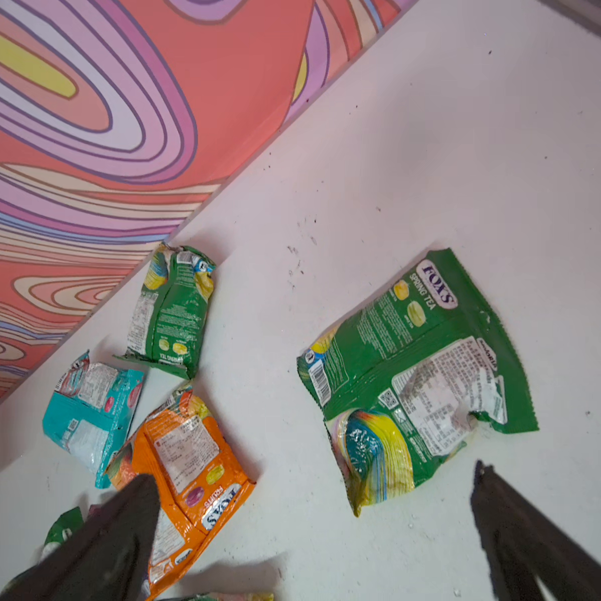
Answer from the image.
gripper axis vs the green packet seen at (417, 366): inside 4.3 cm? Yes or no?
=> no
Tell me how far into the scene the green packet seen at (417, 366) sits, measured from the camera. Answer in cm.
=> 23.7 cm
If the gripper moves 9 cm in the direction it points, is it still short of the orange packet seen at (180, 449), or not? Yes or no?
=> yes
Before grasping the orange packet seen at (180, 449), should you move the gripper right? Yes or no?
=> no
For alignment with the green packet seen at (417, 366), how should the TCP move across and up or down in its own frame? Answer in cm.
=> 7.2 cm to the right; 5.7 cm down
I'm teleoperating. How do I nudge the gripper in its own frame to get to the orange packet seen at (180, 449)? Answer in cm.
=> 13.5 cm to the left; 18.8 cm down; 17.7 cm forward
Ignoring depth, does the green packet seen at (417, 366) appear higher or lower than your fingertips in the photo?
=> higher
